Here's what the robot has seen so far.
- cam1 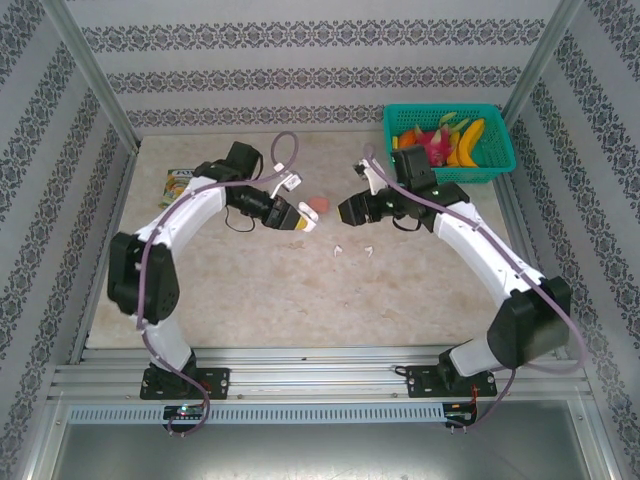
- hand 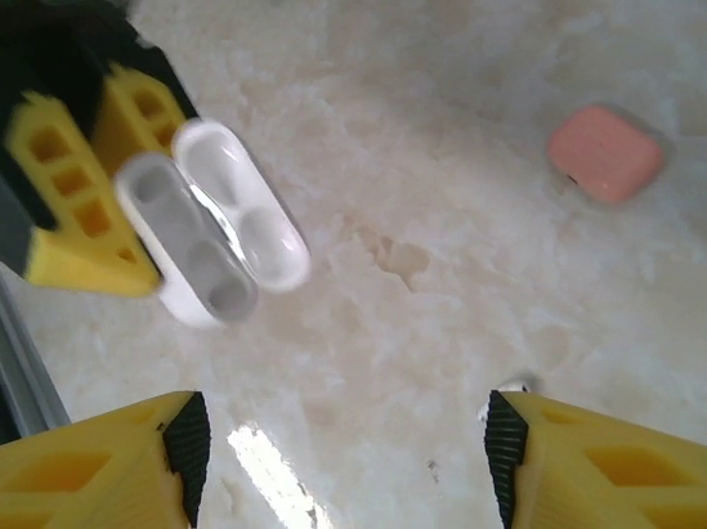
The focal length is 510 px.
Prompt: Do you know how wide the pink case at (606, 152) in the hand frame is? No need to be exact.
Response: That'd be about 2 inches.

